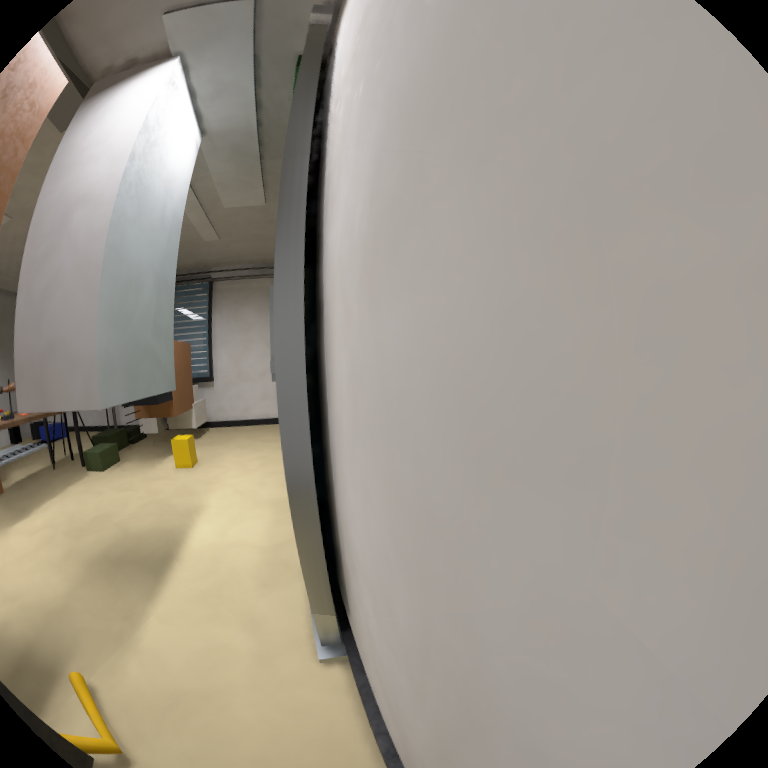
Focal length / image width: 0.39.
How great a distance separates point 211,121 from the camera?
4.281 feet

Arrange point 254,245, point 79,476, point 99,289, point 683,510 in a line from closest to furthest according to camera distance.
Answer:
point 683,510
point 99,289
point 79,476
point 254,245

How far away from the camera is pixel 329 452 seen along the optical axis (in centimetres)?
80.0

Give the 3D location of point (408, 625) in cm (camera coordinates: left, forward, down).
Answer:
(-2.4, 22.6, 23.8)

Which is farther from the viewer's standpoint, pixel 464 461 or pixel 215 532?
pixel 215 532

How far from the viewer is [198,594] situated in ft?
3.341

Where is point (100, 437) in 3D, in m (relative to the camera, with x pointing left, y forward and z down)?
(3.960, 2.767, 0.747)

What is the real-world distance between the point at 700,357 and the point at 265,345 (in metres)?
5.541

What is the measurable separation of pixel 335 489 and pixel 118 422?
624.6 centimetres

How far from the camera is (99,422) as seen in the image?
13.342 ft

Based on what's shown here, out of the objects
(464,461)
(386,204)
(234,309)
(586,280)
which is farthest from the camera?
(234,309)

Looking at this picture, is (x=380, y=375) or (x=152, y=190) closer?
(x=380, y=375)

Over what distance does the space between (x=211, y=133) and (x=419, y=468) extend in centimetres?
270.9

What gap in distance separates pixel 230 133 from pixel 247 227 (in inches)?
78.33

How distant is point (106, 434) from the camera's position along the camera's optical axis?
2879 mm

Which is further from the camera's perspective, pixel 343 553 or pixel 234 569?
pixel 234 569

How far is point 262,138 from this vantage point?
1.714 meters

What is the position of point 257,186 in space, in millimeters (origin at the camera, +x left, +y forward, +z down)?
(1290, 2381, -2015)

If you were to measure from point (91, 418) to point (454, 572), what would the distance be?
23.676 feet

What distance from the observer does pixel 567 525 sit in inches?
2.92

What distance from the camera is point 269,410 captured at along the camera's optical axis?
517.3 cm

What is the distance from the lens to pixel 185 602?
936 mm

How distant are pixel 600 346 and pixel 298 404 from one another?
74.3 centimetres
